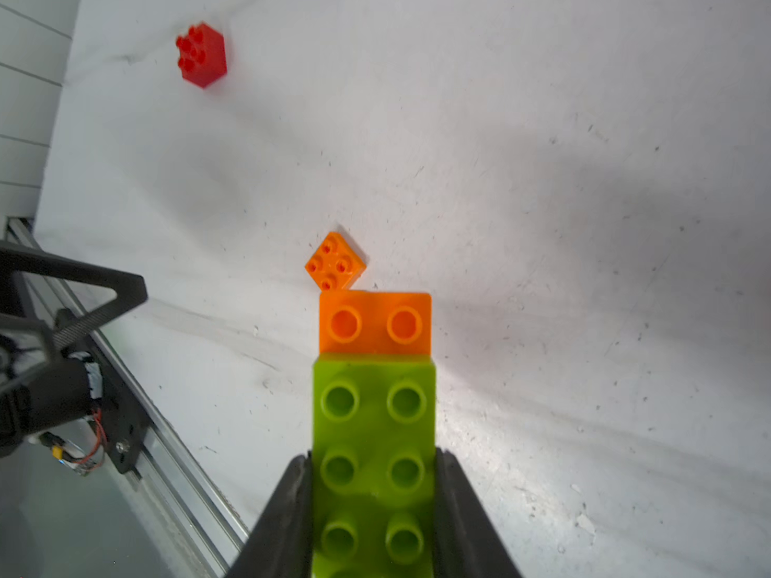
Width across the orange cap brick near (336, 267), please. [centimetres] 3.3 cm.
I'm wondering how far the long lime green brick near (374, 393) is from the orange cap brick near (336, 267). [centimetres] 14.5 cm.
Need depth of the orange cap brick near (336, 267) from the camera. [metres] 0.224 m.
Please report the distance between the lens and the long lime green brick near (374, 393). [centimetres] 8.4 cm.
